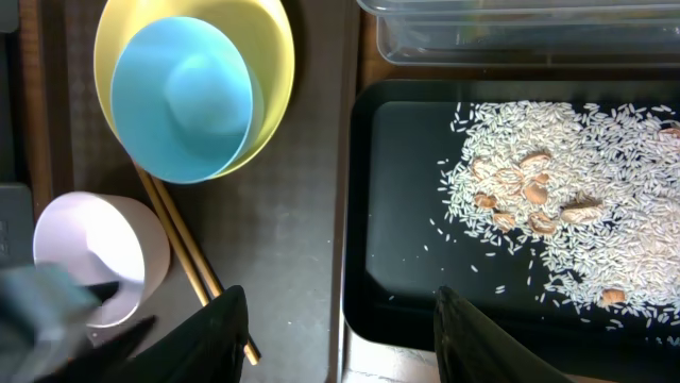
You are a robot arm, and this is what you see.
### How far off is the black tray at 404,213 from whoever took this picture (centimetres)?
27.2

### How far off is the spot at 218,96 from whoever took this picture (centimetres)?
29.4

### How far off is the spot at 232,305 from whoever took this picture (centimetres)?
8.9

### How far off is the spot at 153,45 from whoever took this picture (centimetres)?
26.5

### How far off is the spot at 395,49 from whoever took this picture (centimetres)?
25.6

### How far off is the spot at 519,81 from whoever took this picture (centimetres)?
21.8

